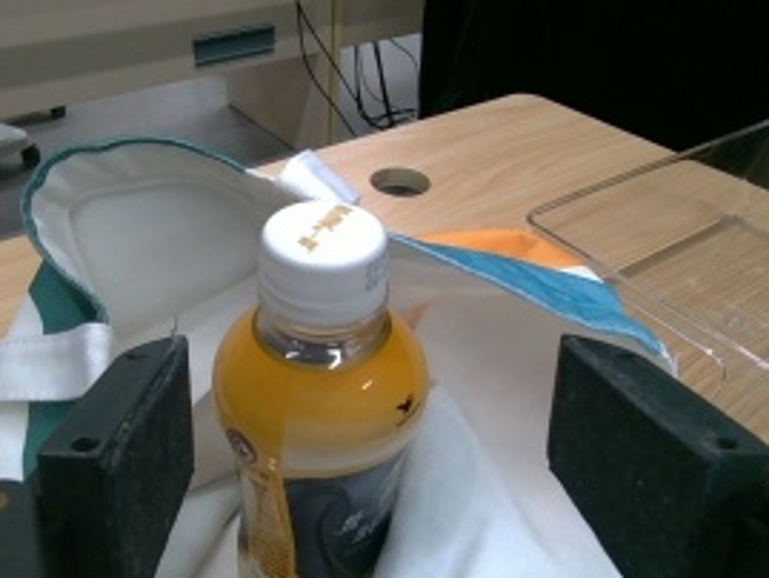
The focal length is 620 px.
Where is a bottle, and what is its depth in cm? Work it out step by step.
Location: (318, 373)
Edges: (214, 394), (407, 448)
Apparent size = √((407 − 214)² + (448 − 394)²) = 200 px
Actual size ≈ 5.2 cm
Distance = focal length × actual size ÷ apparent size = 620 × 5.2 ÷ 200 = 16.1 cm
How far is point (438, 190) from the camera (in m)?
0.50
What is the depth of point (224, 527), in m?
0.26
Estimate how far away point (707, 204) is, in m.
0.47
